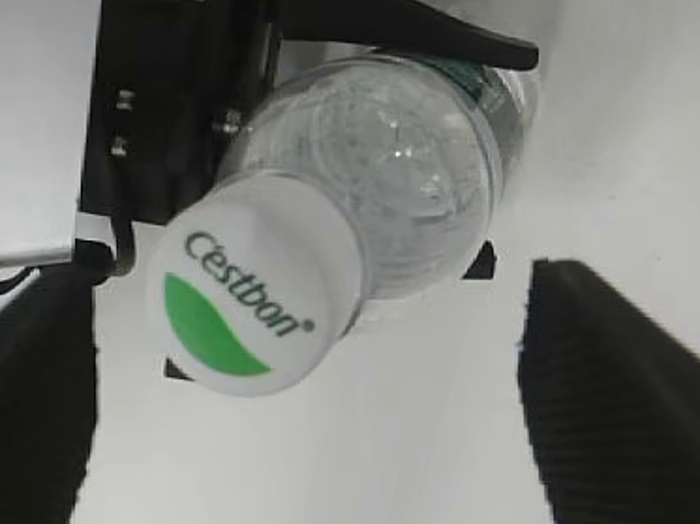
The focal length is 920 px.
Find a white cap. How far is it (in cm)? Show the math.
Pixel: (254, 271)
Opposite edges: (166, 347), (349, 223)
Span in the image = sqrt((349 - 166)**2 + (347 - 223)**2) = 221 px
True span ~ 3.8 cm
Distance from the camera = focal length * true span / span in the image = 920 * 3.8 / 221 = 15.8 cm
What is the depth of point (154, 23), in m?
0.262
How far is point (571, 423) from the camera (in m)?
0.102
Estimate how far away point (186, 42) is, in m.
0.261
